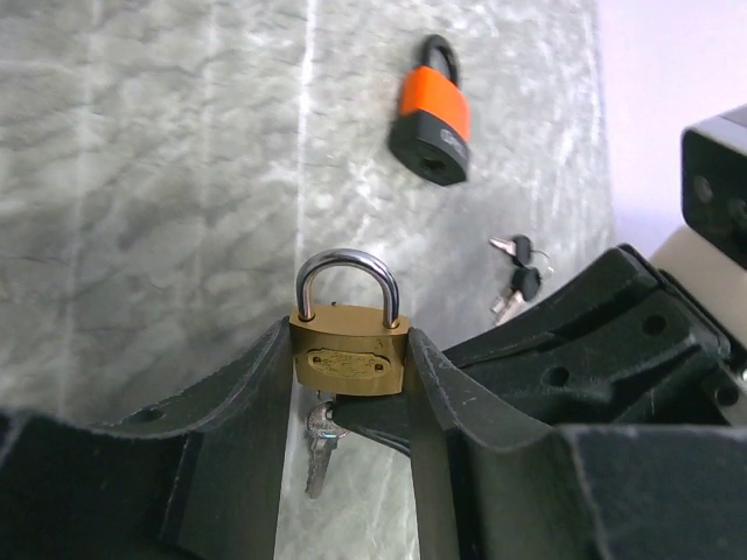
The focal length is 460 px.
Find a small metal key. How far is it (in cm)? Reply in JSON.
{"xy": [322, 431], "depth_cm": 17.8}
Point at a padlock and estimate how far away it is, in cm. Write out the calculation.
Position in the image: (348, 347)
Endpoints: (290, 315), (407, 329)
Span in the image = √((407 − 290)² + (329 − 315)²) = 118 px
True span ≈ 3.8 cm
Distance = focal length × true span / span in the image = 460 × 3.8 / 118 = 14.8 cm
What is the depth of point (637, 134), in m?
0.522
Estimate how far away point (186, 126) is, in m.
0.142
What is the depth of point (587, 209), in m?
0.456
